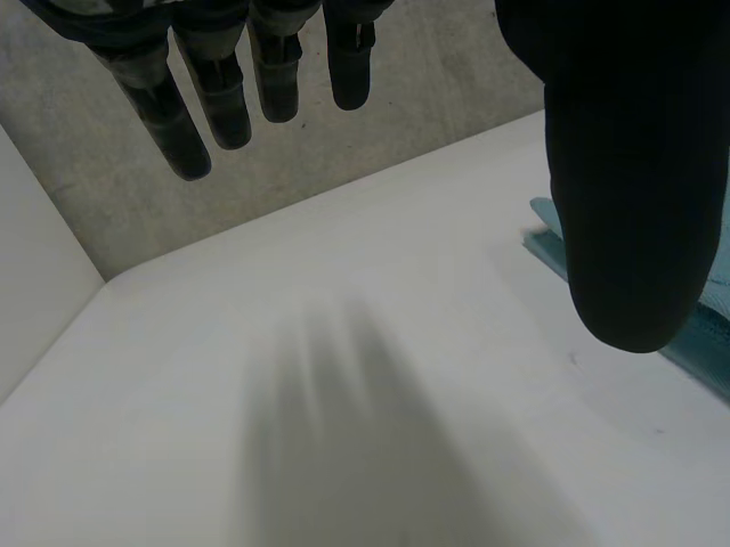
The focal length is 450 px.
Operator: Of the point at <262, 120> and the point at <538, 525>, which has the smaller depth?
Robot: It looks like the point at <538, 525> is nearer.
Operator: Guess how far the point at <129, 372> is from the lens. In inches, please.
Robot: Roughly 14.4 in.
Operator: If you measured straight from the point at <228, 225> to the point at <26, 435> with a ruler, what would you get (inches)?
Robot: About 15.7 in apart.
